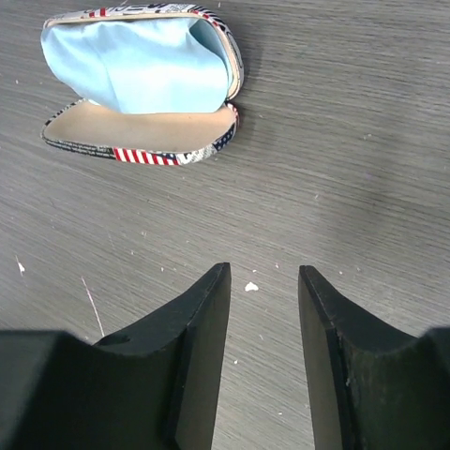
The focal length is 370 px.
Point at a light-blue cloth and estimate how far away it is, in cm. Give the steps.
Pixel: (145, 66)
Edges: (135, 20), (138, 112)
Span in the image = sqrt((138 - 135)^2 + (112 - 20)^2) = 92 px
Actual span: about 6.2 cm
Distance = focal length * actual span / span in the image = 370 * 6.2 / 92 = 24.9 cm
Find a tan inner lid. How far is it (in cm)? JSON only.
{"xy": [91, 124], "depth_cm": 26.9}
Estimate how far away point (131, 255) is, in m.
0.315
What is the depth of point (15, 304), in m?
0.403
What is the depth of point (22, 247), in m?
0.383
